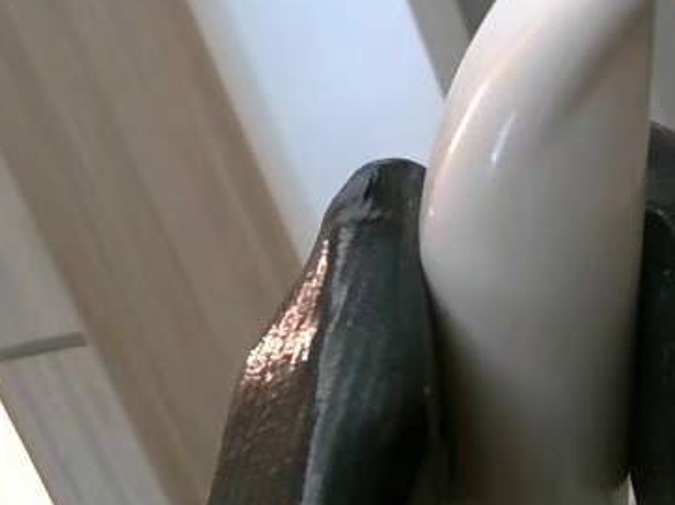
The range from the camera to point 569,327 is 64 mm.
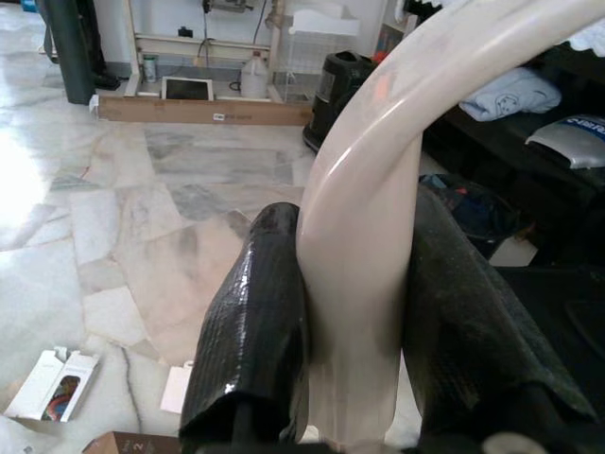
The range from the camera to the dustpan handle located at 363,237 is 60 mm.
